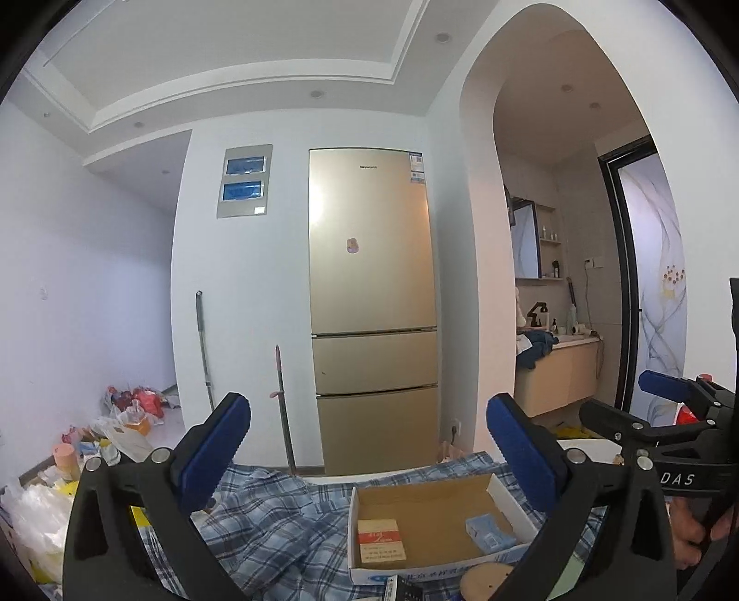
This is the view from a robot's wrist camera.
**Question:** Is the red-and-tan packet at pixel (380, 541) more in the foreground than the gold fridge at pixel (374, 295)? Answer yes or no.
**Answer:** yes

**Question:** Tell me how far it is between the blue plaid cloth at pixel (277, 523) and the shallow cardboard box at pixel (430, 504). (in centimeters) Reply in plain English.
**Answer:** Measured point to point, the blue plaid cloth at pixel (277, 523) and the shallow cardboard box at pixel (430, 504) are 24.7 centimeters apart.

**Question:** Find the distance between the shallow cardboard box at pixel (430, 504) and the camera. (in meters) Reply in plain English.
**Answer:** The shallow cardboard box at pixel (430, 504) sits 0.387 meters from the camera.

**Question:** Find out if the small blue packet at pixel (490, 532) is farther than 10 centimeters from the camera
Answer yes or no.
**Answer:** yes

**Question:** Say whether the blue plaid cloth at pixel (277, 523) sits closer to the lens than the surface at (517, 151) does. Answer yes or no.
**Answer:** yes

